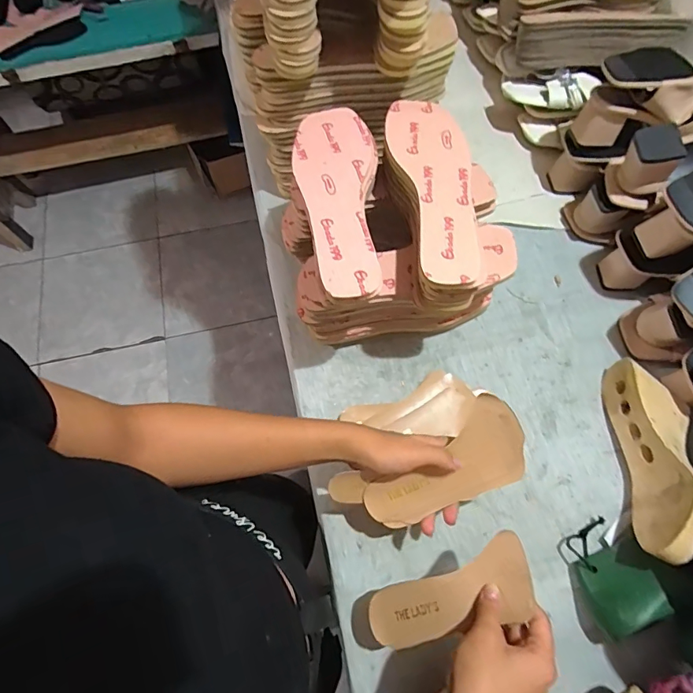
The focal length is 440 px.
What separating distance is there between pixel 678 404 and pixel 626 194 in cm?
27.3

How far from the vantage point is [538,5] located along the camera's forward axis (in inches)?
26.31

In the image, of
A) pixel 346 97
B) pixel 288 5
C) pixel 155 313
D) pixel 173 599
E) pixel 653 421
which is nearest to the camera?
pixel 173 599

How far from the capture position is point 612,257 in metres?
0.612

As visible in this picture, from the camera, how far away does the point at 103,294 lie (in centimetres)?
151.9

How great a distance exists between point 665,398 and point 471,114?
1.777 feet

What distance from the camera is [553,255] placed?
0.641 m

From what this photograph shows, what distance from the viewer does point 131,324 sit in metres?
1.453

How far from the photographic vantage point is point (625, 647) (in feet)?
1.485

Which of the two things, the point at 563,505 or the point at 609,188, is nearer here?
the point at 563,505

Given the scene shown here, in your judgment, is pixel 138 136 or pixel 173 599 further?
pixel 138 136

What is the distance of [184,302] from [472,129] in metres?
1.085

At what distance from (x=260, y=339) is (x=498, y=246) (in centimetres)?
103.9

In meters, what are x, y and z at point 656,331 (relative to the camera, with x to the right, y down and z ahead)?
(0.389, -0.018, 0.552)

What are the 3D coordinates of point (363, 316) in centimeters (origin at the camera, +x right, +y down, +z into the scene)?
(2.0, -3.5, 52.1)

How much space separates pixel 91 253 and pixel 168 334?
0.460 metres

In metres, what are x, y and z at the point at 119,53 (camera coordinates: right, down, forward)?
(-0.566, -0.731, 1.095)

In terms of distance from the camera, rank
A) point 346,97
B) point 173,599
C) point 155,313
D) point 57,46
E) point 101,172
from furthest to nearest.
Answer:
point 101,172, point 155,313, point 57,46, point 346,97, point 173,599

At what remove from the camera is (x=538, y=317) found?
60.8 cm

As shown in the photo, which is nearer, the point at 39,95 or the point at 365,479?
the point at 365,479

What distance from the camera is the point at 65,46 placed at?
1.075 m

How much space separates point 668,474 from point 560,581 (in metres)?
0.164

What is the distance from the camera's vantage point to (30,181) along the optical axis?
164.5 centimetres
